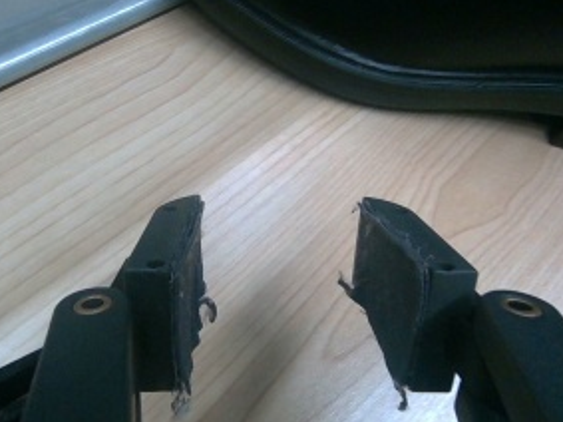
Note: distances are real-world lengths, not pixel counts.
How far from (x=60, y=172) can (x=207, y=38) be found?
3.63 inches

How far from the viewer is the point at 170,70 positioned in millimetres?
179

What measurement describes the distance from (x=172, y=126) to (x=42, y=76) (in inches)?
2.30

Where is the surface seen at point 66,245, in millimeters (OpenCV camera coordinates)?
(-68, 11, 130)

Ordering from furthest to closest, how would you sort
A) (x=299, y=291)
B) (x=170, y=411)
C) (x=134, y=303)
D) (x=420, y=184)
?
1. (x=420, y=184)
2. (x=299, y=291)
3. (x=170, y=411)
4. (x=134, y=303)

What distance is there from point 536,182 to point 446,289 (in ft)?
0.422

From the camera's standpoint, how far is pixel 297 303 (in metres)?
0.134

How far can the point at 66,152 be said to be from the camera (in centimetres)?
14.9

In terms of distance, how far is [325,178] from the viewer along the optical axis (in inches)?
6.39

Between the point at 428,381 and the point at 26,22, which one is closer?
the point at 428,381

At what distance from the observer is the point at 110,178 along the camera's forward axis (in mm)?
146

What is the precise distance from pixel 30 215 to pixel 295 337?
93 mm

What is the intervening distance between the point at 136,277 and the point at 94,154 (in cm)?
9.8

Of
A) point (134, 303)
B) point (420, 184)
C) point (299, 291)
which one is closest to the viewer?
point (134, 303)

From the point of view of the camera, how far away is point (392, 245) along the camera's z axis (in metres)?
0.086

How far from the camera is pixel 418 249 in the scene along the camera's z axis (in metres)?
0.080

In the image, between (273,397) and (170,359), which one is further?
(273,397)

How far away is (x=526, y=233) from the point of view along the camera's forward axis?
164 millimetres

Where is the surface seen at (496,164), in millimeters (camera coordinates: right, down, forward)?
(85, -19, 180)

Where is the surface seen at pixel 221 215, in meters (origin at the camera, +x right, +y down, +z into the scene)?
(-0.021, 0.002, 0.146)

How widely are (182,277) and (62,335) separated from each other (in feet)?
0.071

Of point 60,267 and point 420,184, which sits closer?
point 60,267

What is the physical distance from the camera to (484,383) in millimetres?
71
